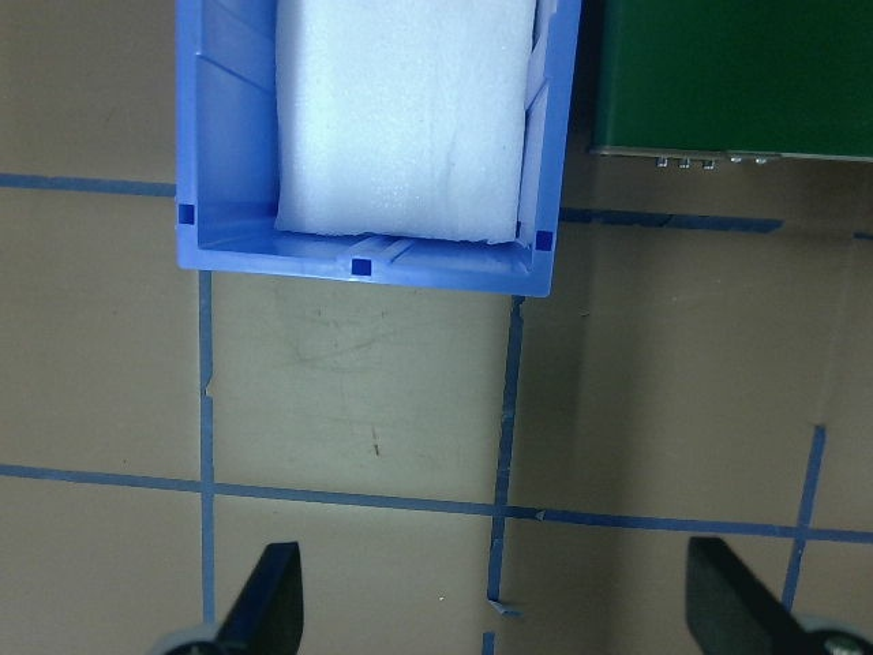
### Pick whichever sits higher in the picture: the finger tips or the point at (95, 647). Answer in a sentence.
The finger tips are higher in the picture.

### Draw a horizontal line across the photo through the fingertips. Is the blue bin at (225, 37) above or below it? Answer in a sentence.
In the photo, the blue bin at (225, 37) is above the fingertips.

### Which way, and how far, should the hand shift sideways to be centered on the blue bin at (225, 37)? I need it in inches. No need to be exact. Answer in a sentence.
Measured sideways from the fingers, the position of the blue bin is 5 inches left.

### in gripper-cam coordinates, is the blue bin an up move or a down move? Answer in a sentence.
In the wrist camera image, pointing straight at the blue bin requires the gripper to move up.

